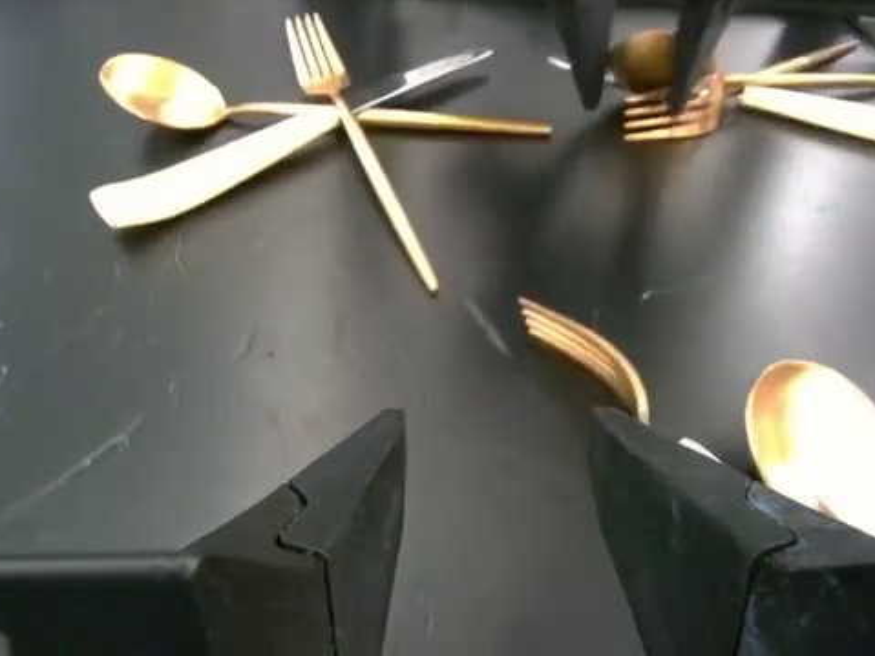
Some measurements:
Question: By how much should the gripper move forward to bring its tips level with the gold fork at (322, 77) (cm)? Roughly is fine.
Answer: 22 centimeters ahead.

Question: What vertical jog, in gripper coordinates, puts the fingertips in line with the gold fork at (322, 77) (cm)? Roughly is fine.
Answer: You'd move 7 centimeters up.

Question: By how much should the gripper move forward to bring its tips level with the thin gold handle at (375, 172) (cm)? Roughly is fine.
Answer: 16 centimeters ahead.

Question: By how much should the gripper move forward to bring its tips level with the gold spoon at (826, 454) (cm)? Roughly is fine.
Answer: 4 centimeters ahead.

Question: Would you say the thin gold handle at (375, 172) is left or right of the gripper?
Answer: Pretty sure it's left.

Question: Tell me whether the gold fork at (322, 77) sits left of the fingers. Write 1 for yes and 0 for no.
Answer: 1

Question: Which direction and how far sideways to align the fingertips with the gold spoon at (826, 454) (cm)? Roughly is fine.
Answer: 9 centimeters right or so.

